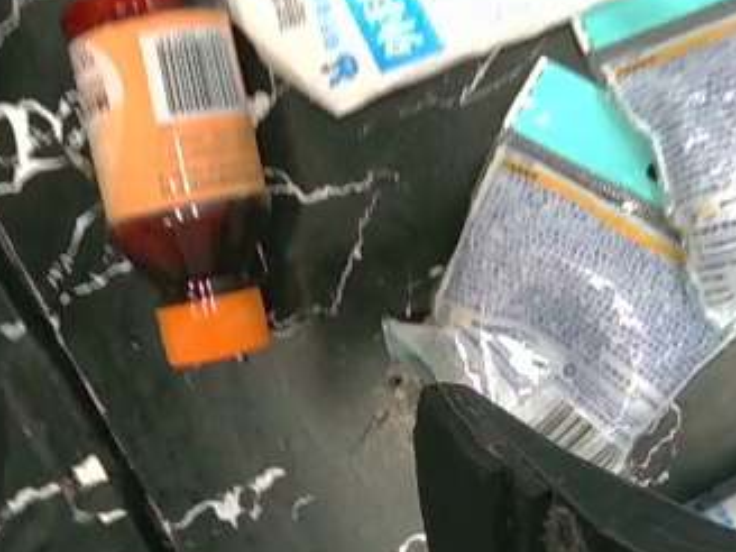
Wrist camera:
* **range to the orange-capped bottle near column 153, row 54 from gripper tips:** 10.3 centimeters
